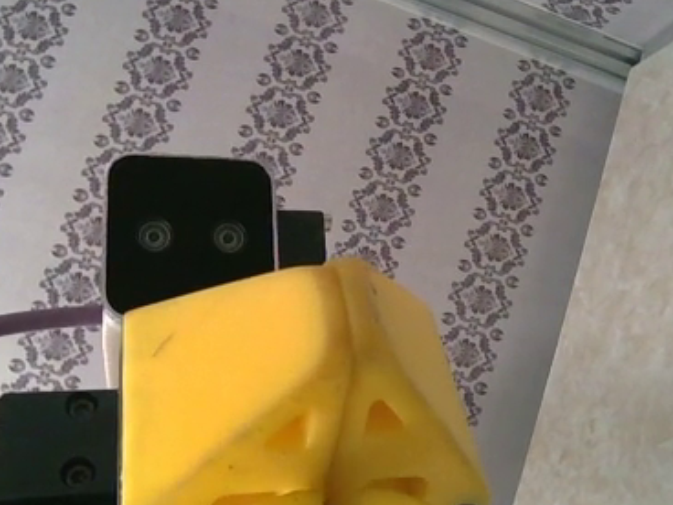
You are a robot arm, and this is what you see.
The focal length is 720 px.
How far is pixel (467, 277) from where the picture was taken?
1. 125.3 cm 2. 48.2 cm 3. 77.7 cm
3
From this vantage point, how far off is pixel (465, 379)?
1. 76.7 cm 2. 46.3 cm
1
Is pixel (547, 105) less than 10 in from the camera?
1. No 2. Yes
1
